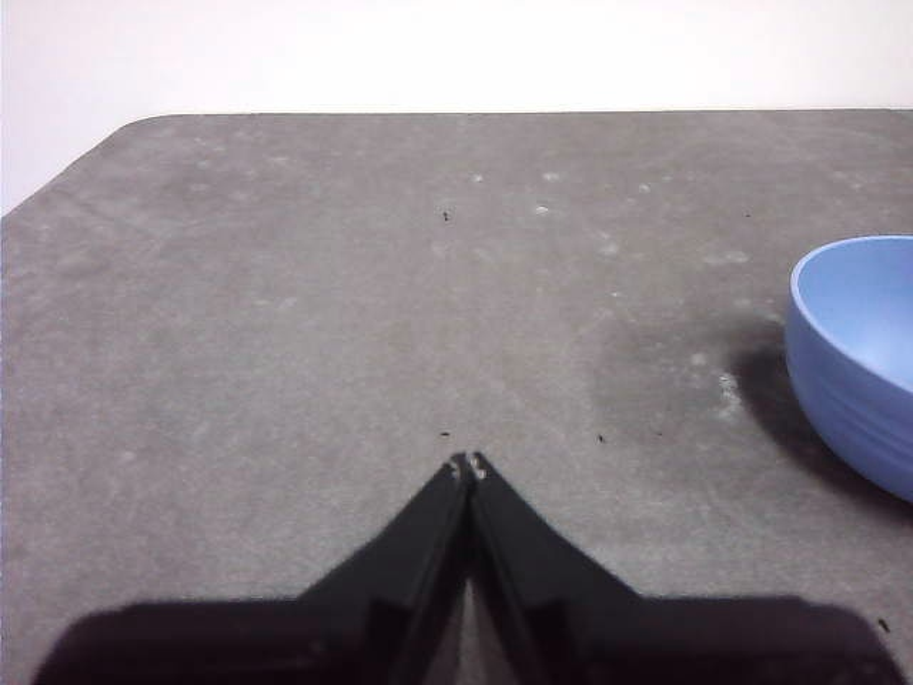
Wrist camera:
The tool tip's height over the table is 113 millimetres.
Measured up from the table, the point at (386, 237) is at 0 millimetres.
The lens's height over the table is 211 millimetres.
